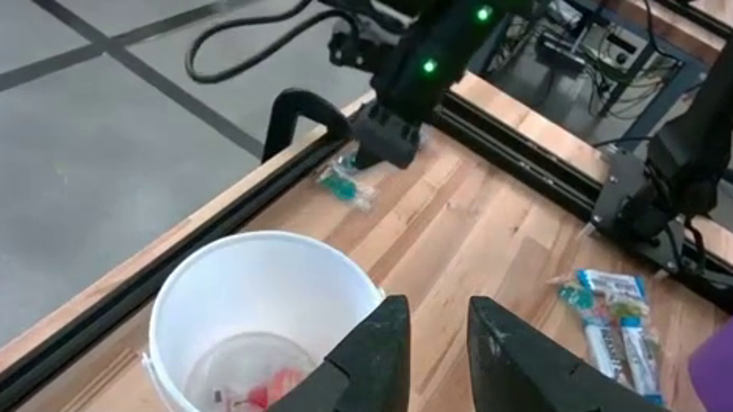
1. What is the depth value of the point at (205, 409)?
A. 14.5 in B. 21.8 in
A
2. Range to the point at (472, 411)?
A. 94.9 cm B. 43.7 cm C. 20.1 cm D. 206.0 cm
B
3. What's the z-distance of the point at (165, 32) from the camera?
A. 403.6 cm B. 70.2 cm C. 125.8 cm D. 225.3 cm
D
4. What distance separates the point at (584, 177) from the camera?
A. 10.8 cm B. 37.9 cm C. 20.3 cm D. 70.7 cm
D
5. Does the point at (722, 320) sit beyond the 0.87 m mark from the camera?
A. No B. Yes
A
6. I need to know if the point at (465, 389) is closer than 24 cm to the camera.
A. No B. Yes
A
